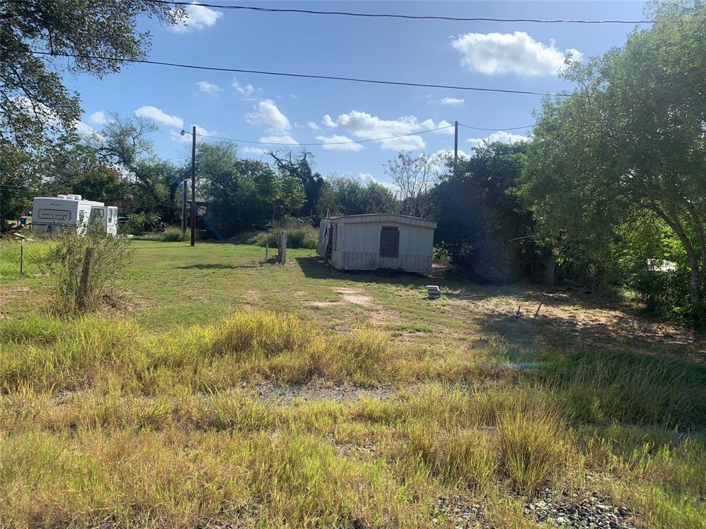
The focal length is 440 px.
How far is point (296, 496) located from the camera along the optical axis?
7.63ft

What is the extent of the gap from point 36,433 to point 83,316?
11.0 feet

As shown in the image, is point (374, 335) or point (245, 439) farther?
point (374, 335)

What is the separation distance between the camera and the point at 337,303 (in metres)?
9.62

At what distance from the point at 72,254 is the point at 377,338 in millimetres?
4807

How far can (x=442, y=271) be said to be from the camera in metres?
18.3

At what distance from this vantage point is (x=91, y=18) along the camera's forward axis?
7238mm

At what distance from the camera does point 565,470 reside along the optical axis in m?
2.81

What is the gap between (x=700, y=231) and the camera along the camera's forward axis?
8.16 meters

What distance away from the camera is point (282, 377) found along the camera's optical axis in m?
4.50

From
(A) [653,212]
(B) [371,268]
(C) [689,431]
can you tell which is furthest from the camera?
(B) [371,268]

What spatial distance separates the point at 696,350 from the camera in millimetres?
7406

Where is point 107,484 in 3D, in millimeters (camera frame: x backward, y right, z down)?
(-2330, -1315, 1178)

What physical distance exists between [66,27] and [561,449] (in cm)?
901

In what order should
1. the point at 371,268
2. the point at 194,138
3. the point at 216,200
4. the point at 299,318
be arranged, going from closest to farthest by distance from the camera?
the point at 299,318, the point at 371,268, the point at 194,138, the point at 216,200

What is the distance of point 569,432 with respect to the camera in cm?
326

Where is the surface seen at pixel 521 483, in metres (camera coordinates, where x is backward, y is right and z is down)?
(-2.63, 1.02, 1.32)

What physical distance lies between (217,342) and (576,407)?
3.79m

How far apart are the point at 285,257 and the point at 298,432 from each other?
16.1 meters

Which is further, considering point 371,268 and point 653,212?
point 371,268

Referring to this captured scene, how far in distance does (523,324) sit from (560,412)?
541 centimetres

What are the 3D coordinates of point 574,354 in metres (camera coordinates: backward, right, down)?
(-6.07, 3.09, 1.25)
